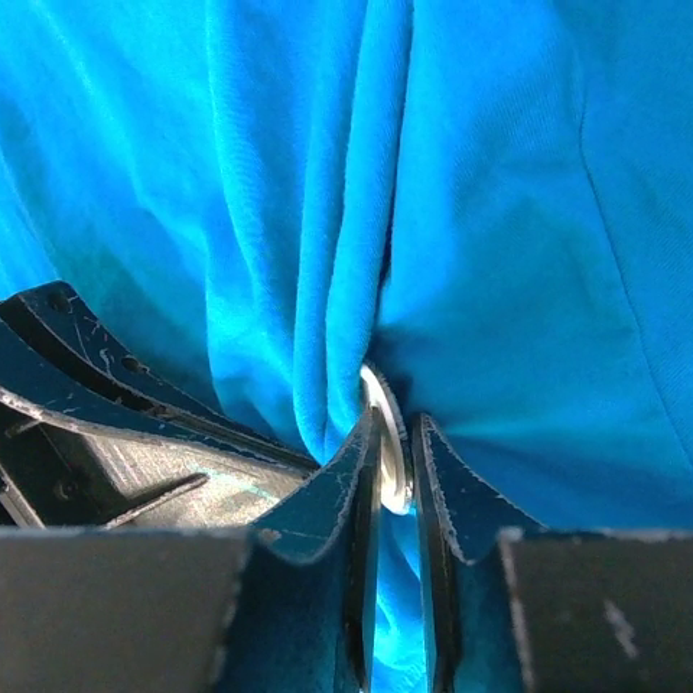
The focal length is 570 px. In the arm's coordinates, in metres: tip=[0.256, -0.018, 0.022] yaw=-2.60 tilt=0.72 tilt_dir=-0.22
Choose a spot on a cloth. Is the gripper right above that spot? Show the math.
Cloth: at (579, 215)
Going straight down, the gripper lands at: (398, 426)
Offset right in the picture ≈ 0.038 m
Offset up in the picture ≈ 0.057 m
Picture right, in the arm's axes = (cos(yaw), sin(yaw)) = (cos(-2.60), sin(-2.60)) = (-0.857, -0.516)
Picture up, in the arm's axes = (-sin(yaw), cos(yaw)) = (0.516, -0.857)
Move = offset right · picture right + offset up · picture up = 0.038 · (-0.857, -0.516) + 0.057 · (0.516, -0.857) = (-0.003, -0.068) m
Goal = tip + move = (0.256, -0.018) + (-0.003, -0.068) = (0.253, -0.086) m
Length of the move = √((-0.003)² + (-0.068)²) = 0.068 m
Lined up (within 0.02 m)? 0.068 ≥ 0.02, so no
